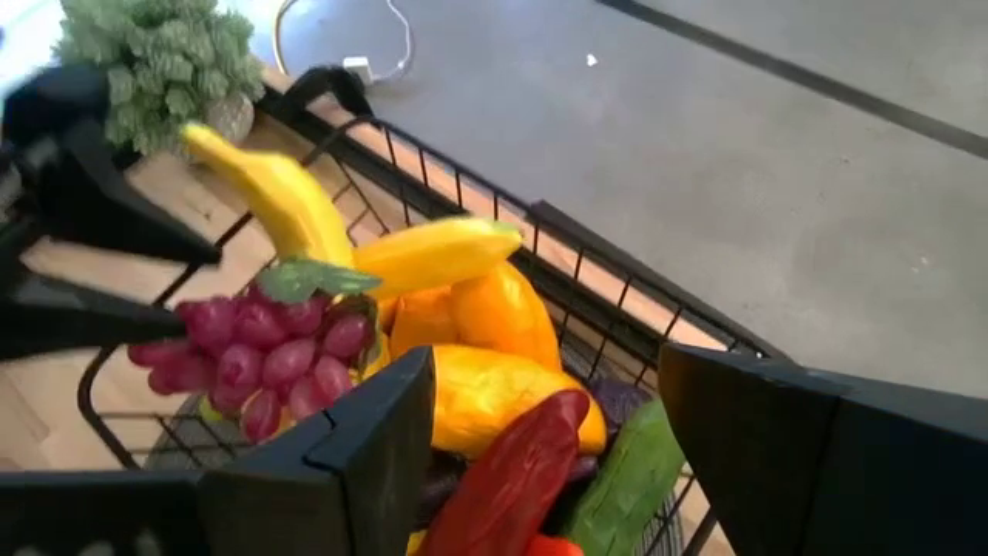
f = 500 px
> If the gripper moved sideways into the cucumber, which side of the gripper, left or right, would lead into the contact, as the camera sees it?
right
> Looking through the wrist camera, on which side of the gripper would you not find the cucumber: right or left?
left
